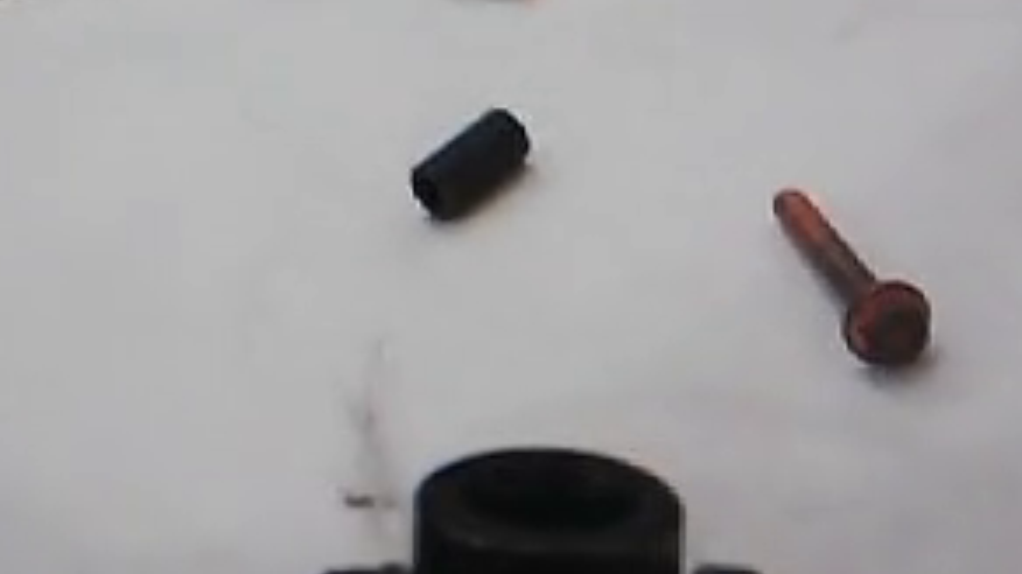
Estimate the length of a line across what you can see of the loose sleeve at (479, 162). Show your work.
Real span: about 3.7 cm
Opposite edges: (421, 207), (523, 128)
Span in the image = sqrt((523 - 421)^2 + (207 - 128)^2) = 129 px
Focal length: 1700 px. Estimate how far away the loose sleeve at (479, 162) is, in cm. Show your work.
Depth = focal length * real span / span in the image = 1700 * 3.7 / 129 = 48.8 cm
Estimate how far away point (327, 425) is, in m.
0.42
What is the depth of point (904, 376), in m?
0.39
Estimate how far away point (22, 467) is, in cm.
43.4
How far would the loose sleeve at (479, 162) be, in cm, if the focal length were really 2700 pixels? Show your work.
Depth = focal length * real span / span in the image = 2700 * 3.7 / 129 = 77.4 cm
